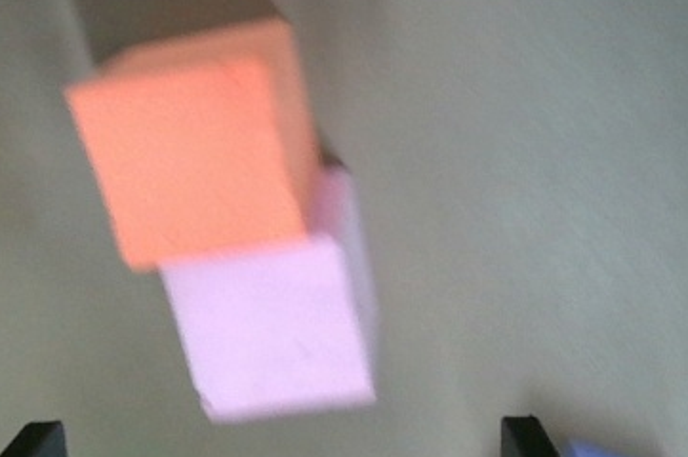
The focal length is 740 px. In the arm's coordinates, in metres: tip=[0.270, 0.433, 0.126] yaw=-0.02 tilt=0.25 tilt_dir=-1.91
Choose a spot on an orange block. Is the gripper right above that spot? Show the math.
Orange block: pixel (197, 124)
Spot straight below the gripper: (316, 268)
Gap right in the image: about -0.034 m
Gap up in the image: about 0.048 m
Image right, in the arm's axes = (cos(yaw), sin(yaw)) = (cos(-0.02), sin(-0.02)) = (1.000, -0.020)
Image up, in the arm's axes = (-sin(yaw), cos(yaw)) = (0.020, 1.000)
Move = gap right * image right + gap up * image up = -0.034 * (1.000, -0.020) + 0.048 * (0.020, 1.000) = (-0.033, 0.049) m
New position = tip + move = (0.270, 0.433) + (-0.033, 0.049) = (0.237, 0.482) m
Length of the move = sqrt((-0.033)^2 + 0.049^2) = 0.059 m
Lined up (within 0.02 m)? 0.059 >= 0.02, so no
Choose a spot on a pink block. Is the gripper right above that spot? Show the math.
Pink block: pixel (277, 320)
Spot straight below the gripper: (316, 268)
Gap right in the image: about -0.014 m
Gap up in the image: about -0.020 m
Image right, in the arm's axes = (cos(yaw), sin(yaw)) = (cos(-0.02), sin(-0.02)) = (1.000, -0.020)
Image up, in the arm's axes = (-sin(yaw), cos(yaw)) = (0.020, 1.000)
Move = gap right * image right + gap up * image up = -0.014 * (1.000, -0.020) + (-0.020) * (0.020, 1.000) = (-0.014, -0.020) m
New position = tip + move = (0.270, 0.433) + (-0.014, -0.020) = (0.256, 0.413) m
Length of the move = sqrt((-0.014)^2 + (-0.020)^2) = 0.024 m
Lined up (within 0.02 m)? 0.024 >= 0.02, so no
